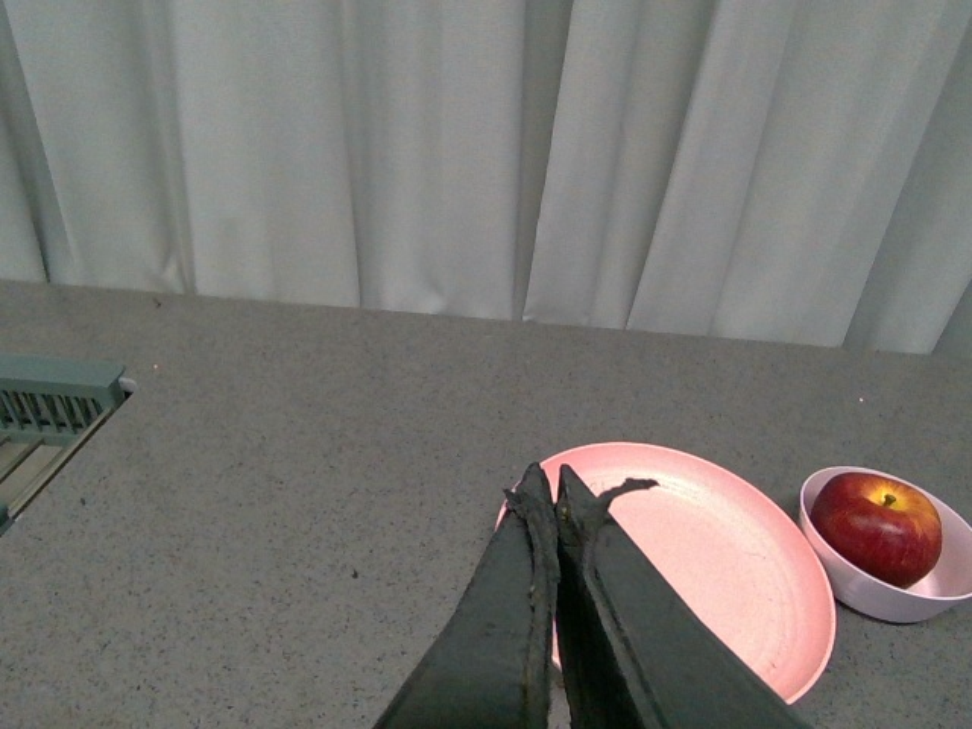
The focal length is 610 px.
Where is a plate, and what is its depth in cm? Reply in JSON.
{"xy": [723, 545], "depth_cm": 45.6}
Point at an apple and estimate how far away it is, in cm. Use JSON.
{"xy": [878, 523], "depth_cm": 40.2}
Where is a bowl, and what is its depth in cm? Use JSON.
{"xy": [943, 588], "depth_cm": 42.4}
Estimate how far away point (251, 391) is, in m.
0.603
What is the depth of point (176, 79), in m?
0.623
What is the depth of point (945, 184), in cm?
64.6
